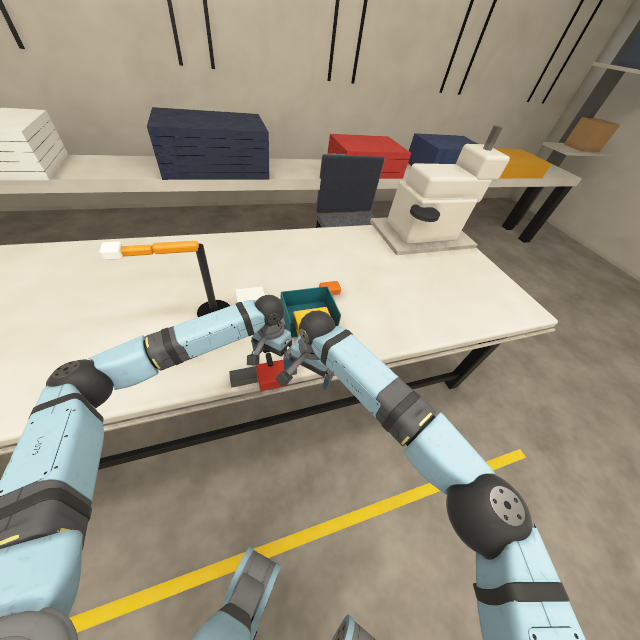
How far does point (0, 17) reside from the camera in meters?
1.872

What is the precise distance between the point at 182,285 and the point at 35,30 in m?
2.490

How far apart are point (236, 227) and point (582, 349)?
11.151ft

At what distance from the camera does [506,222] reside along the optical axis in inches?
144.19

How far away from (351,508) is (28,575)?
54.20 inches

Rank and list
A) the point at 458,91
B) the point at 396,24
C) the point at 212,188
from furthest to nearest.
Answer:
the point at 458,91 → the point at 396,24 → the point at 212,188

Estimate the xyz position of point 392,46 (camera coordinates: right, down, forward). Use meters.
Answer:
(0.685, -2.583, 2.610)

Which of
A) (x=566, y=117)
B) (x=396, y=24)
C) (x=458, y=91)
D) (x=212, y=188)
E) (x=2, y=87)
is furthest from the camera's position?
(x=566, y=117)

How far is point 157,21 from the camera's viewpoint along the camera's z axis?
2.084 metres

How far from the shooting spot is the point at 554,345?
2.325 m

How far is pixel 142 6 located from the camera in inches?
79.24

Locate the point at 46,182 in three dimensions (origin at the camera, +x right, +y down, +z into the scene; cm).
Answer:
(-162.8, -81.8, 164.5)

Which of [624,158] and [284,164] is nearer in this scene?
[284,164]

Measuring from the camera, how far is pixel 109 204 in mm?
2875

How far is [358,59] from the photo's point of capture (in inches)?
102.60

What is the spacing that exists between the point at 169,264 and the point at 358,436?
1.358 m

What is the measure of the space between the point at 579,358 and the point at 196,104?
3.957m

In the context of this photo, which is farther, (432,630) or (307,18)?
(307,18)

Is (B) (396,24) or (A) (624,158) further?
(A) (624,158)

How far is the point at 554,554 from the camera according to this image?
1.353 m

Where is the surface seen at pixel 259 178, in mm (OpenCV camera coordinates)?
(-432, -1011, 1975)

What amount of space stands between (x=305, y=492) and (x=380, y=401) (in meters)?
1.213

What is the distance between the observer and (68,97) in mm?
2234
